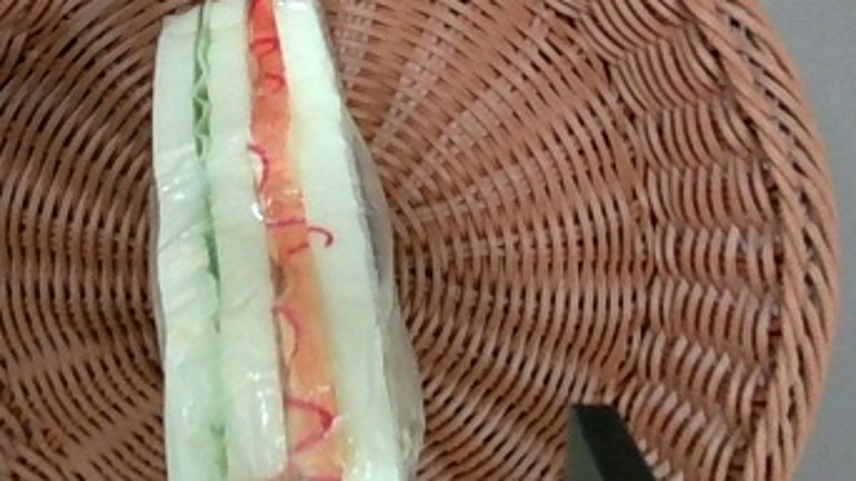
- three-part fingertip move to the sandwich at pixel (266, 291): Left: 0.8cm, up: 0.4cm, forward: 5.0cm
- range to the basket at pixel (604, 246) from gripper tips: 16.7cm
